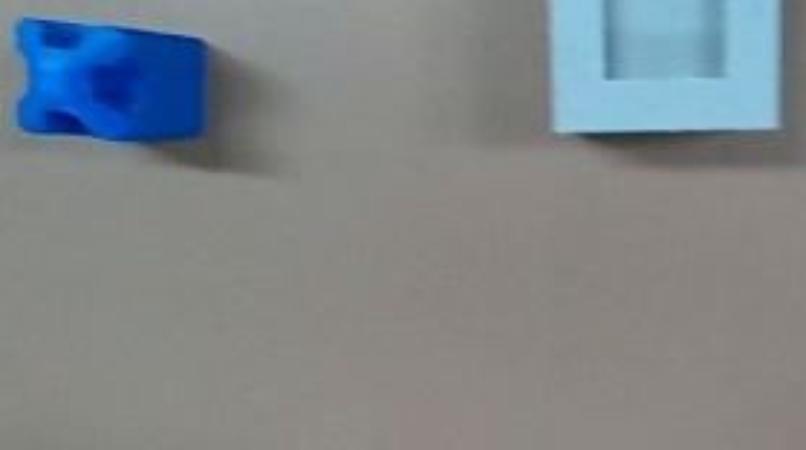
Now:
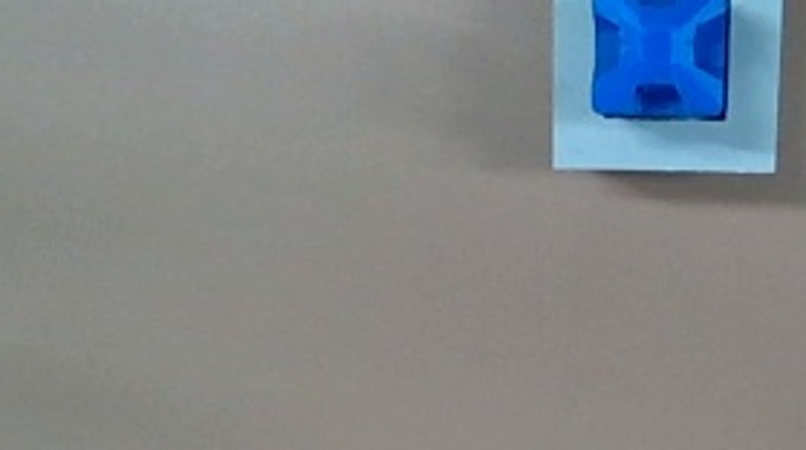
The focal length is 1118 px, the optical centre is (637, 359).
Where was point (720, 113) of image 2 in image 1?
[722, 72]
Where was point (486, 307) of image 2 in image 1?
[484, 291]
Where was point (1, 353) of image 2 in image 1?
out of view
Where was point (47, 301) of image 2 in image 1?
[24, 313]
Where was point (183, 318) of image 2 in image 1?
[168, 322]
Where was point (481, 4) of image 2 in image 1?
out of view
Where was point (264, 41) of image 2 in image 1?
[237, 29]
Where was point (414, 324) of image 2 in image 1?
[410, 313]
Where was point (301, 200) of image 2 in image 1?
[285, 192]
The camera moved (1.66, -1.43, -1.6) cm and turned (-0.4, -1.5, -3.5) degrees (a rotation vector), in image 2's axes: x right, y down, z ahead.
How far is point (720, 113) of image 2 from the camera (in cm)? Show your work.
Match in image 1: (722, 72)
Lens distortion: small
Without the rotation = (722, 72) rotated by (0.4, 1.5, 3.5) degrees = (769, 70)
Shift in x = 769 - 720 = 49 px
Pixels from centre = 769 - 637 = 132 px
Depth = (focal length × move right - pixels from centre × move ahead) / shift = (1118 × 1.66 - 132 × (-1.6)) / 49 = (1855.88 - (-211.2)) / 49 = 2067.08 / 49 = 42.2 cm
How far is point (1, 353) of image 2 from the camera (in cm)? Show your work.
Match in image 1: out of view, so can't triangulate
Depth by eye ≈ 55.7 cm
